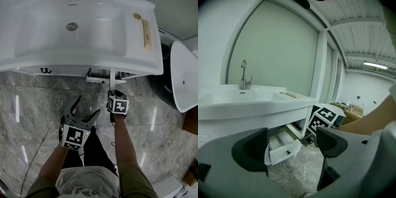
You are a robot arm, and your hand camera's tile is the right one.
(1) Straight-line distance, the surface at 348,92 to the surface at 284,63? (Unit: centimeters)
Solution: Roughly 363.0 cm.
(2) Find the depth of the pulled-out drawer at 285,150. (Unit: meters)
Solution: That's 0.316 m.
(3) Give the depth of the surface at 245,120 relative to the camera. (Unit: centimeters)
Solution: I'd estimate 16.7 cm.
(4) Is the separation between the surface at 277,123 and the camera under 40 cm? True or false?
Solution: True.
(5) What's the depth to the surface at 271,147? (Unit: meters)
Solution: That's 0.365 m.
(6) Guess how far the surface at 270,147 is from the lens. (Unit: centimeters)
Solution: Somewhere near 32.4 cm.
